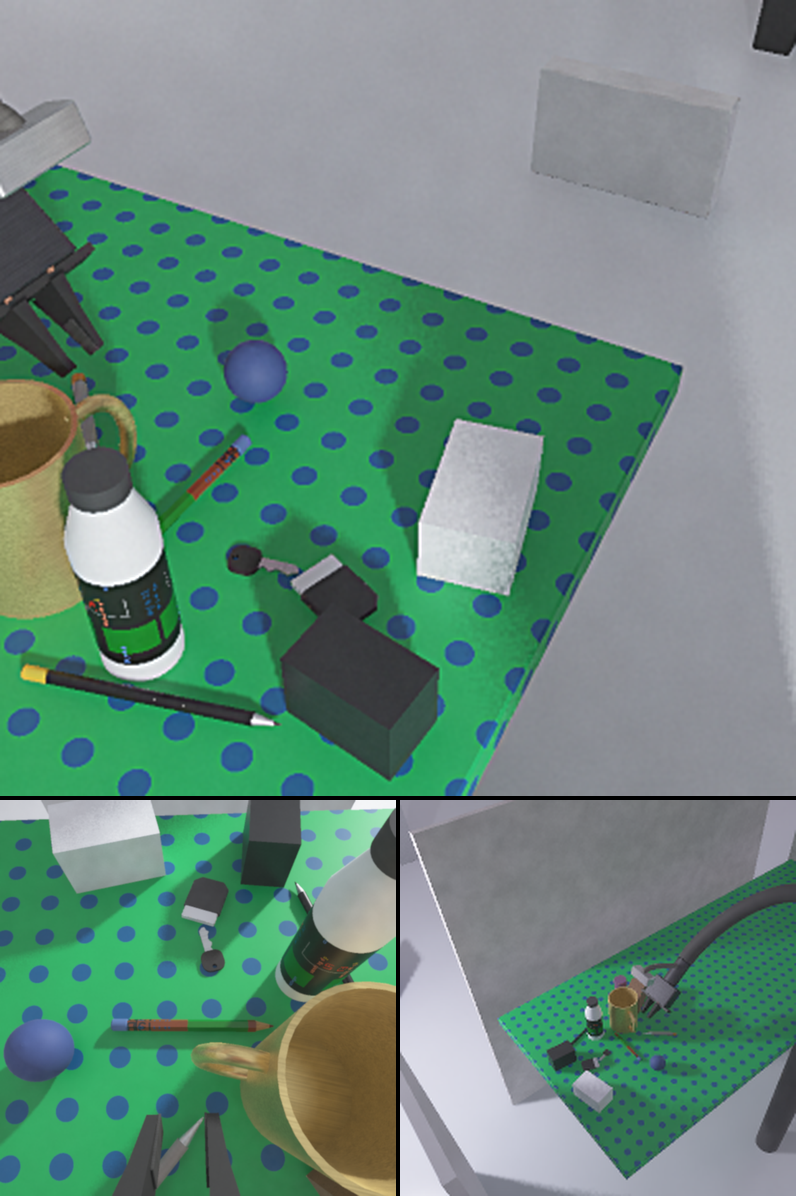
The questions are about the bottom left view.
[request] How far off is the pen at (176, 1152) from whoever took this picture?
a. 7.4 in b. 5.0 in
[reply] a. 7.4 in
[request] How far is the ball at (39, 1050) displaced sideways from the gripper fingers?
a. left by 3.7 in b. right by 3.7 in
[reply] a. left by 3.7 in
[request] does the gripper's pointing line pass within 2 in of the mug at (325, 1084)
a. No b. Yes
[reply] a. No
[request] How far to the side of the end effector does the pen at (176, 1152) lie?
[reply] Left by 0.3 in
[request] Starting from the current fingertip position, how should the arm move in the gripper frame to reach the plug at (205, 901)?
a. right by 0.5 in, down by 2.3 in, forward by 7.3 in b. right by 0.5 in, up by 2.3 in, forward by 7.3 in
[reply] b. right by 0.5 in, up by 2.3 in, forward by 7.3 in
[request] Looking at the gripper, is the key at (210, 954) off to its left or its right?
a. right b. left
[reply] a. right
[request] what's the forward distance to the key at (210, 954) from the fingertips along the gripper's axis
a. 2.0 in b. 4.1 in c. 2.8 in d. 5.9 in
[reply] d. 5.9 in
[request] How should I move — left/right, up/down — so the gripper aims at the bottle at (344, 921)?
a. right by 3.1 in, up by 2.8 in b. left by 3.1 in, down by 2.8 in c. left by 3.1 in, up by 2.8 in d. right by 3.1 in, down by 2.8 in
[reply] a. right by 3.1 in, up by 2.8 in
